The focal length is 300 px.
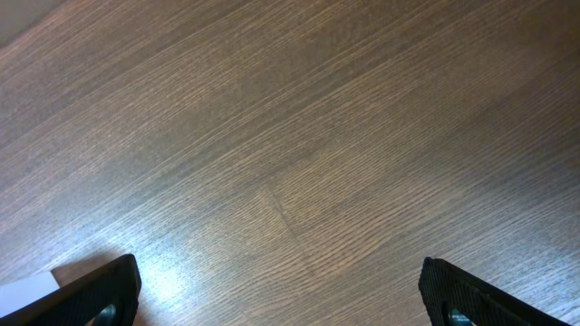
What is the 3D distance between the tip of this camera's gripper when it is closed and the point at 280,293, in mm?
191

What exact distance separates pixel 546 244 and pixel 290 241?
0.709 feet

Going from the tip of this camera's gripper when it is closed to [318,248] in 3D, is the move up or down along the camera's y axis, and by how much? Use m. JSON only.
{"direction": "down", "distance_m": 0.043}

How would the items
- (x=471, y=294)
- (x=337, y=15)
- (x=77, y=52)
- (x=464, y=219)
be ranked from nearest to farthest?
(x=471, y=294)
(x=464, y=219)
(x=337, y=15)
(x=77, y=52)

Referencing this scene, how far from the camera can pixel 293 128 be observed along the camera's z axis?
0.278 m

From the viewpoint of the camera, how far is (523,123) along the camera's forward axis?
0.840 ft

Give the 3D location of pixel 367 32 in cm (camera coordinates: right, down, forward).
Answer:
(7.6, -12.4, 27.9)

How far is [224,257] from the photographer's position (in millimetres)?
274

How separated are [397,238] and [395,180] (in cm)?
5.1

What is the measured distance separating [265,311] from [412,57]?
27.0cm

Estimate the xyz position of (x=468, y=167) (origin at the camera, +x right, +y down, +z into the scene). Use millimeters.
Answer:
(159, 5, 258)

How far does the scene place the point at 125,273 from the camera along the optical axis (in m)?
0.085

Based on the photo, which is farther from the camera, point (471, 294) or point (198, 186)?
point (198, 186)

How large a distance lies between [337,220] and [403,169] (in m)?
0.075

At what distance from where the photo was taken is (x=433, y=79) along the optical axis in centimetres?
26.8

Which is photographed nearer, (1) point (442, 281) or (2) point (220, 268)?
(1) point (442, 281)

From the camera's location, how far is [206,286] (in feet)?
0.897

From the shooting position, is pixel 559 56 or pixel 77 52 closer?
pixel 559 56

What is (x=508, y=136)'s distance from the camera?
256mm

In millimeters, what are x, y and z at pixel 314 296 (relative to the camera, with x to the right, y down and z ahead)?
(25, 120, 262)

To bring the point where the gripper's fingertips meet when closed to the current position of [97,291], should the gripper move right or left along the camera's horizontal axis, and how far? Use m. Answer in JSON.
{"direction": "left", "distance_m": 0.047}

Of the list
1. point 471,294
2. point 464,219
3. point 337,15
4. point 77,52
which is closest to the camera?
point 471,294

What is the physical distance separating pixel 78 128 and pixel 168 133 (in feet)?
0.328

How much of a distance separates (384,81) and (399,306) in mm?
202

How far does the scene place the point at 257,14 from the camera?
0.293 m

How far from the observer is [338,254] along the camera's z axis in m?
0.263

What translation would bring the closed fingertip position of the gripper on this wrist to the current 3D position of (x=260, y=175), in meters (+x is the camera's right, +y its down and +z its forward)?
(-0.025, -0.022, 0.183)
